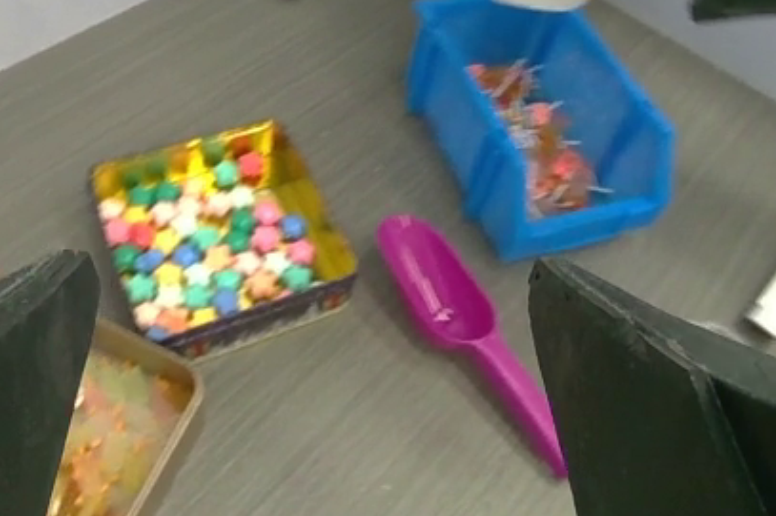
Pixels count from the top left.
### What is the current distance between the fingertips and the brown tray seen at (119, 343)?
about 0.414 m

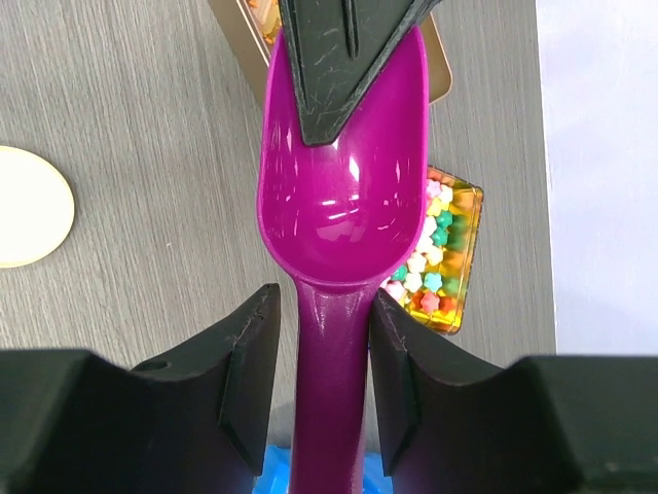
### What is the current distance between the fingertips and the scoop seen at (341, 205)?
about 0.035 m

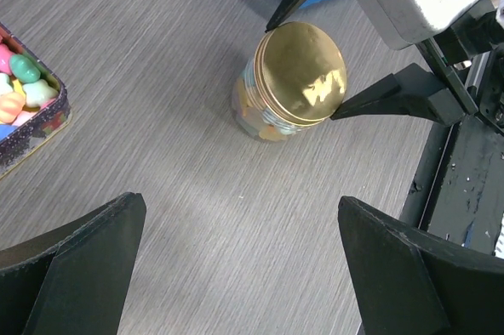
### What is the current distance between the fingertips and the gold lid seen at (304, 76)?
about 0.148 m

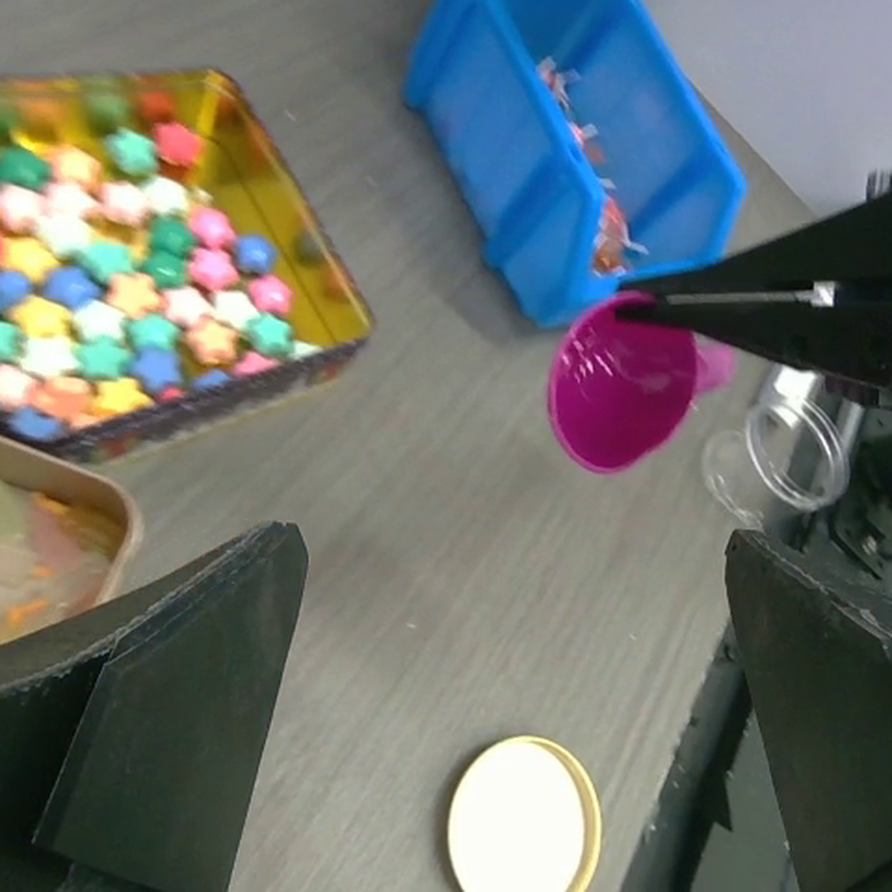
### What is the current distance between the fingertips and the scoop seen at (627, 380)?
about 0.148 m

